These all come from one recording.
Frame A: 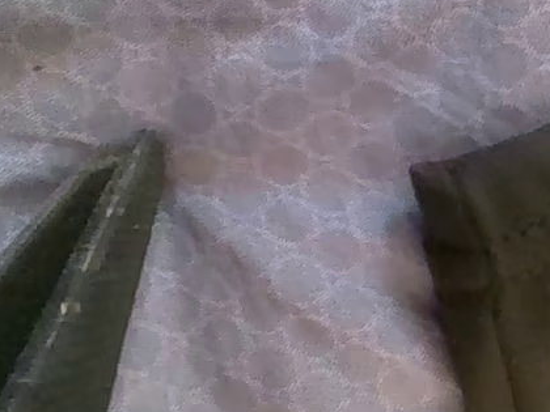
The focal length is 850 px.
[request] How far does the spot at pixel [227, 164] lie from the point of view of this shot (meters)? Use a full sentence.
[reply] The range from the camera to the spot at pixel [227, 164] is 0.104 m.
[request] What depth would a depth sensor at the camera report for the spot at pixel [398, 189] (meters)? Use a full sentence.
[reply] In camera coordinates, the spot at pixel [398, 189] has a depth of 0.111 m.
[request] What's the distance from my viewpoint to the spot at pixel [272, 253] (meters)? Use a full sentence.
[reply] The photo places the spot at pixel [272, 253] at a depth of 0.108 m.
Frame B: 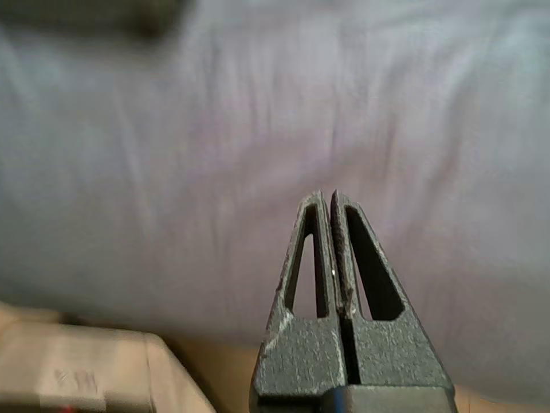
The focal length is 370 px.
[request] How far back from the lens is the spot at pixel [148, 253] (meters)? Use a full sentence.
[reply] The photo places the spot at pixel [148, 253] at a depth of 0.277 m.
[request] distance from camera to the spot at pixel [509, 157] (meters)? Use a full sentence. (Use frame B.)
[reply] The spot at pixel [509, 157] appears at a camera distance of 0.259 m.
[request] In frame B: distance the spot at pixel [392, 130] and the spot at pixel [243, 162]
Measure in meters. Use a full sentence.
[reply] The distance from the spot at pixel [392, 130] to the spot at pixel [243, 162] is 0.117 m.
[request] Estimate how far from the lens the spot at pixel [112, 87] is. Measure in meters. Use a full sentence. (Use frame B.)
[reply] From the lens, the spot at pixel [112, 87] is about 0.326 m away.
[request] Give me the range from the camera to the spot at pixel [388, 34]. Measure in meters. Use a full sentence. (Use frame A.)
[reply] Looking through the camera, the spot at pixel [388, 34] is about 0.106 m away.
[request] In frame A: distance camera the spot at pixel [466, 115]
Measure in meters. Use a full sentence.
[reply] Looking through the camera, the spot at pixel [466, 115] is about 0.111 m away.
